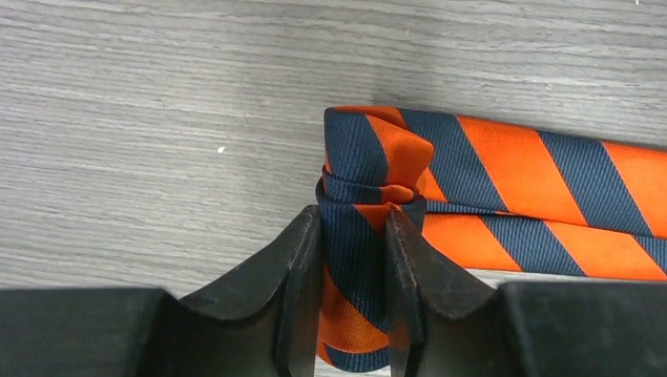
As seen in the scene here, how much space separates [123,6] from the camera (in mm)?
178

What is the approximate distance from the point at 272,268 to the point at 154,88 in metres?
0.122

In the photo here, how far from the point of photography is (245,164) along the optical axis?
190mm

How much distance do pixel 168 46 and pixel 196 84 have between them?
18mm

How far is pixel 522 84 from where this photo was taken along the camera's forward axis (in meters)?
0.169

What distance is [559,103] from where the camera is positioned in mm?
169

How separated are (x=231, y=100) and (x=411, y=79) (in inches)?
2.84

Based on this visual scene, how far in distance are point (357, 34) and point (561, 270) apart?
125 mm

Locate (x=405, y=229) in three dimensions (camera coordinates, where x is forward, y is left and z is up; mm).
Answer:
(123, -20, -11)

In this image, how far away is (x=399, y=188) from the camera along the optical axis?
134 mm

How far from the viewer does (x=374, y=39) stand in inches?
6.71

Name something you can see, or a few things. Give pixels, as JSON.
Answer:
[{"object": "striped tie", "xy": [565, 196]}]

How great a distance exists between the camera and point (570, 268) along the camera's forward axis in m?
0.179

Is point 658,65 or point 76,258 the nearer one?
point 658,65

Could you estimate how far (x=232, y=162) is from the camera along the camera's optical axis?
0.191 metres

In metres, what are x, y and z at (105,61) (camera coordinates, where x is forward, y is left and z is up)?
(0.185, 0.092, 0.051)

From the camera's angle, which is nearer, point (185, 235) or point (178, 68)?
point (178, 68)
